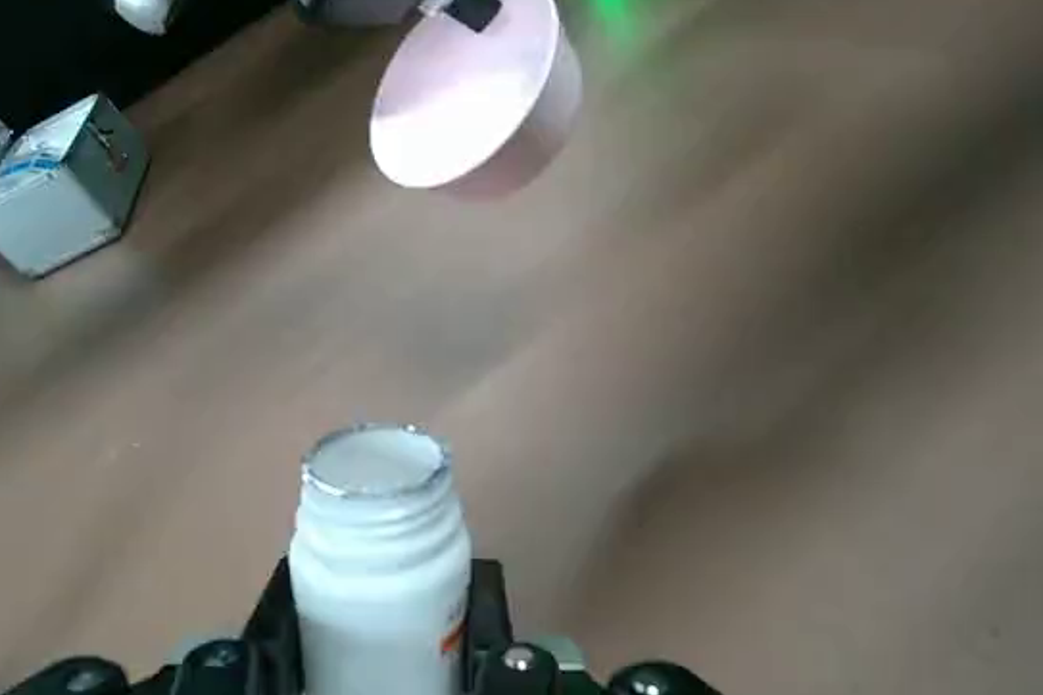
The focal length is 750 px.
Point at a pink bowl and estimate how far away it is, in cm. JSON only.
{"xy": [473, 108], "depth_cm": 34.6}
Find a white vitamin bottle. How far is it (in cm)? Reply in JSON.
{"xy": [379, 555], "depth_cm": 12.0}
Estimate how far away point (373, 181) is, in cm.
79.4
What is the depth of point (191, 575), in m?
0.51
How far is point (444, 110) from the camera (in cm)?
35.7
